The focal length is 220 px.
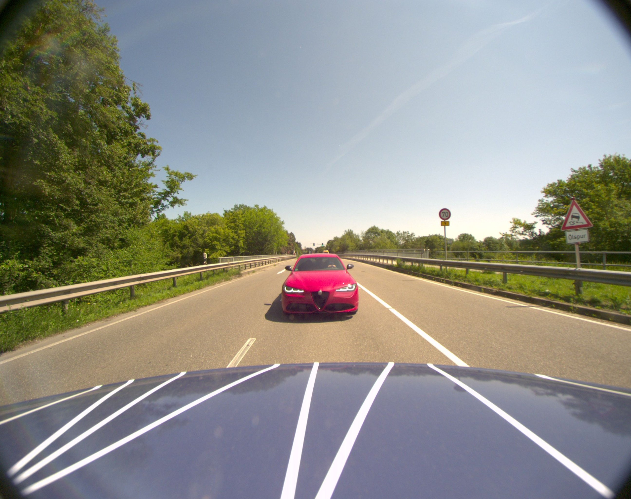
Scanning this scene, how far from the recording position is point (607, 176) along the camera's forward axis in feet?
69.2

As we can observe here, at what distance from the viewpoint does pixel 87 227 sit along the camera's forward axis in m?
7.78

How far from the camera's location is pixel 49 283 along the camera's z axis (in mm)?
6725

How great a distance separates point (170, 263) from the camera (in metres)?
12.5

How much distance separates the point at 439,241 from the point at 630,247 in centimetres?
6095

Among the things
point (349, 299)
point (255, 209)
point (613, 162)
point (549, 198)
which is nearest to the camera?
point (349, 299)

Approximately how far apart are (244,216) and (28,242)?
50.4 m

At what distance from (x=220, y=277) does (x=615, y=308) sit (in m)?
14.0

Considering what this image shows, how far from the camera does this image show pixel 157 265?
10408mm

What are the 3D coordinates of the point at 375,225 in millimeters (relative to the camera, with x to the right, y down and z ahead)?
(17474, -8102, 66422)

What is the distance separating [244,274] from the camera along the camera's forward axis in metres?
14.7

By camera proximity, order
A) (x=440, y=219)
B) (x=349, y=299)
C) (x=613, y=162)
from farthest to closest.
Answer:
(x=613, y=162), (x=440, y=219), (x=349, y=299)

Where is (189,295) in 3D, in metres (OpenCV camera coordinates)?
(-5.05, 1.74, 8.79)

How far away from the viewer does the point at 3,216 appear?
6394 millimetres

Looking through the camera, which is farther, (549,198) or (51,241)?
(549,198)

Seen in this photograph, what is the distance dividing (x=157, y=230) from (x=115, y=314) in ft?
20.7

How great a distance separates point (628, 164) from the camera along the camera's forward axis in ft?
58.4

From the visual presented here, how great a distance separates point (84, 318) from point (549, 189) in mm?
33845

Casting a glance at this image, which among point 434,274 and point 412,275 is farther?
point 412,275

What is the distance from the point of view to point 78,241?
760 cm

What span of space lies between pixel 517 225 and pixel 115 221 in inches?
1294

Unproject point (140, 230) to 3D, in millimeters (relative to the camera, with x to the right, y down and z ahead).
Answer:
(-9498, -1175, 11909)

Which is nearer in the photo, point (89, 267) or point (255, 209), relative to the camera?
point (89, 267)
